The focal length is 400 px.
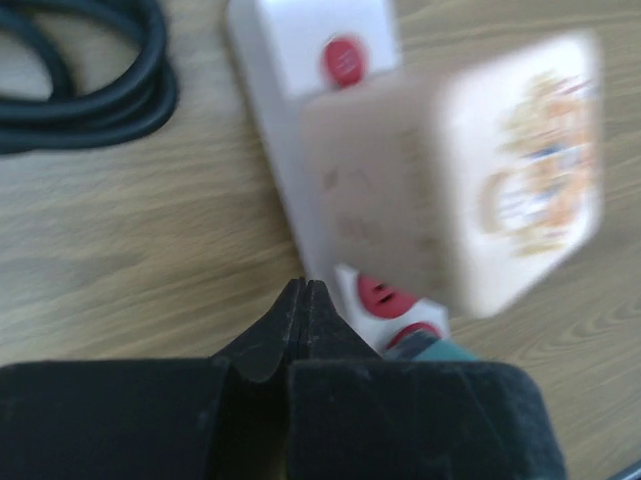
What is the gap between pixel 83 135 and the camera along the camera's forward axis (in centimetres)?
11.9

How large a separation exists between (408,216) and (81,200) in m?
0.114

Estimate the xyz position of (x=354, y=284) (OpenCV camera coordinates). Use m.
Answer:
(0.013, 0.017, 0.151)

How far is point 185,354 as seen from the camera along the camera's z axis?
171 mm

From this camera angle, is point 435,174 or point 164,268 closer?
point 435,174

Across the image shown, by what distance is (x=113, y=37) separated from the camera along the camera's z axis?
129 millimetres

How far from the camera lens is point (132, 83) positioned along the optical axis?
122 mm

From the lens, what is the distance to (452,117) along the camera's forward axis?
7.8cm

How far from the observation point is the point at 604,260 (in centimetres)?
26.2

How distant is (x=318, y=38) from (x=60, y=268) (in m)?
0.120

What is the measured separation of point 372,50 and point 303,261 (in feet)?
0.293

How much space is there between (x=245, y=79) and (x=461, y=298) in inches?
4.28

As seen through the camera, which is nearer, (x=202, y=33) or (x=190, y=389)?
(x=190, y=389)

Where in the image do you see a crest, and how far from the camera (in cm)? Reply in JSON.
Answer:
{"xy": [504, 166], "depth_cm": 8.7}

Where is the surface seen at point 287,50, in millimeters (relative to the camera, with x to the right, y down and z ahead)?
(-10, -59, 124)

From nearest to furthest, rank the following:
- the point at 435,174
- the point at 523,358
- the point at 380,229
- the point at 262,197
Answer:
the point at 435,174, the point at 380,229, the point at 262,197, the point at 523,358

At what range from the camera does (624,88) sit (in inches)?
8.70

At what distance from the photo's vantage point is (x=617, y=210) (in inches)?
9.92

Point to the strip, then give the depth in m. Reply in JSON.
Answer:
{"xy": [300, 44], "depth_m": 0.124}
